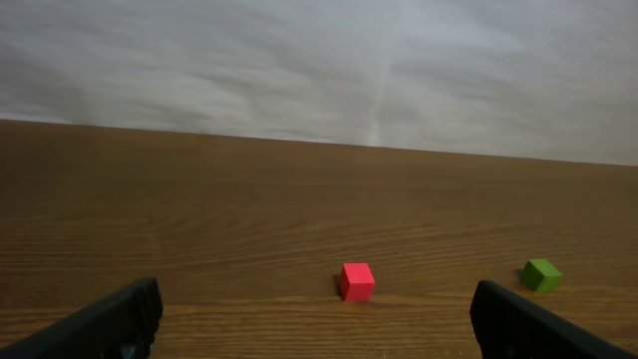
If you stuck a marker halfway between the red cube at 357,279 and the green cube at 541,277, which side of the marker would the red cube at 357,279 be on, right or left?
Left
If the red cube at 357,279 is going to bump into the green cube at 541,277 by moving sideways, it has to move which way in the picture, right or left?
Right
